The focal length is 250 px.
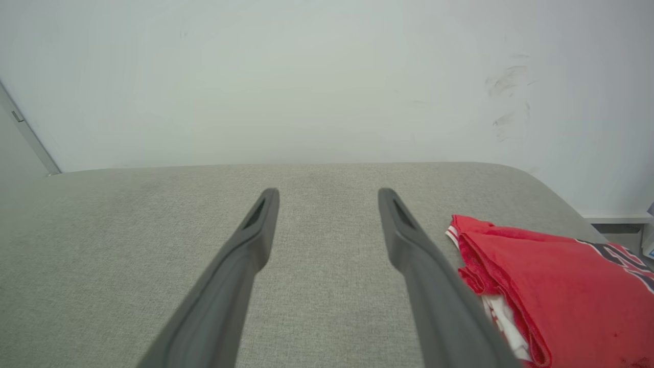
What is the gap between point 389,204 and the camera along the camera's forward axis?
93 millimetres

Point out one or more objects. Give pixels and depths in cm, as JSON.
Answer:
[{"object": "garment", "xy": [562, 276], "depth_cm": 21.0}]

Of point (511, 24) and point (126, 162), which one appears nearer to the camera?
point (511, 24)

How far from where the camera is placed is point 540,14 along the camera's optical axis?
0.478 metres

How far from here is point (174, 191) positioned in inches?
16.68

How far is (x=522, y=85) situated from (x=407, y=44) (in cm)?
28.1

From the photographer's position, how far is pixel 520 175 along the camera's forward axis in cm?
44.4

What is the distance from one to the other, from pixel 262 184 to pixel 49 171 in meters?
0.969

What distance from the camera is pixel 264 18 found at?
54.3 centimetres

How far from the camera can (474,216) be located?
0.328m

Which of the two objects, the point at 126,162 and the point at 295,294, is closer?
the point at 295,294

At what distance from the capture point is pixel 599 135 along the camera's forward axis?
1.907 feet

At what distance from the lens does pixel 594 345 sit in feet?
0.540

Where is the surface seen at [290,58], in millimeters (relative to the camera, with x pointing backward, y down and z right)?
(-578, -286, -83)

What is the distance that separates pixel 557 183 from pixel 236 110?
893 millimetres

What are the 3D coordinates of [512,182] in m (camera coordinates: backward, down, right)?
(-0.411, 0.003, 0.313)

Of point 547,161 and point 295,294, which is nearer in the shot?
point 295,294

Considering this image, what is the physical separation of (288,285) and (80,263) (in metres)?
0.269
